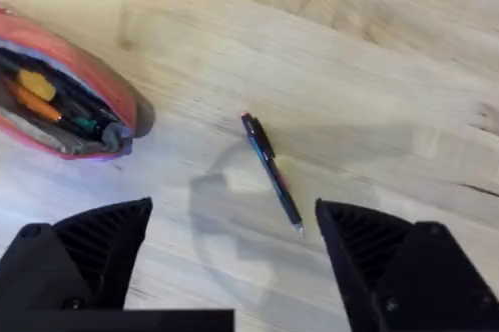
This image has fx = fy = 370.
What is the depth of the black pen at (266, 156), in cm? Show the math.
True span: about 13.9 cm
Edges: (246, 113), (302, 231)
Apparent span = sqrt((302 - 246)^2 + (231 - 113)^2) = 131 px
Depth = focal length * true span / apparent span = 370 * 13.9 / 131 = 39.3 cm
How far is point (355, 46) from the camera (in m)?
0.38
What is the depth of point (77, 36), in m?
0.39
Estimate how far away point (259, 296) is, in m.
0.41
